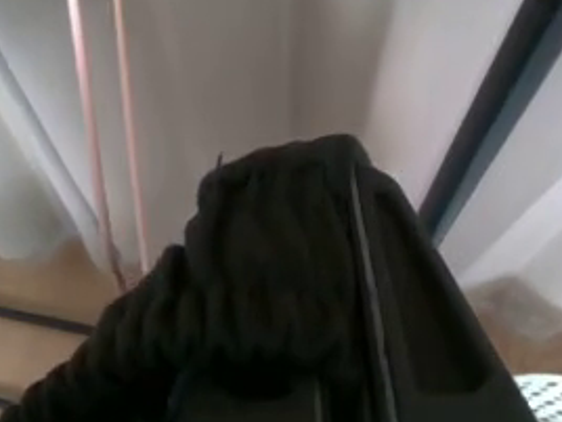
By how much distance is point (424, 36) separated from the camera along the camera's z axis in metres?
0.57

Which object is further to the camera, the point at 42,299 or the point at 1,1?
the point at 42,299

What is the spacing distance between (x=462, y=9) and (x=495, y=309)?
0.90 metres

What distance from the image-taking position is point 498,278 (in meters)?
1.14

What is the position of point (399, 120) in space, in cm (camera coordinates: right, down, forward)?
(12.3, -9.3, 70.2)

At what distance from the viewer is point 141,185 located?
1.03 m

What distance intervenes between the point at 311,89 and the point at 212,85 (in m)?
0.11

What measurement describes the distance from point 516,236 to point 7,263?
3.239 feet

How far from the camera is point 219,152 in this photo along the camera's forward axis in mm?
904

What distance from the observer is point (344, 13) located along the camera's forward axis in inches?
23.52

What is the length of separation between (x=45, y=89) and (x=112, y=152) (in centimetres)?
17.5

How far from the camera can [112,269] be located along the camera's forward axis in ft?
4.36

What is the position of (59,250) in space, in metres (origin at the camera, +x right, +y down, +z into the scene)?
(-0.451, 0.081, 1.392)

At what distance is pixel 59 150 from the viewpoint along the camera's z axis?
903 millimetres

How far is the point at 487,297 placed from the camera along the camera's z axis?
125.3cm

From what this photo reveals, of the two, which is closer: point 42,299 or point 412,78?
point 412,78

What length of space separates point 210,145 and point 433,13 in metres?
0.41

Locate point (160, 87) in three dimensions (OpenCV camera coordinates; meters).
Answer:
(-0.136, -0.141, 0.776)

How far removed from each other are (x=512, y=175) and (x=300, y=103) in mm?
260

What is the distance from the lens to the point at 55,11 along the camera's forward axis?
0.67 m
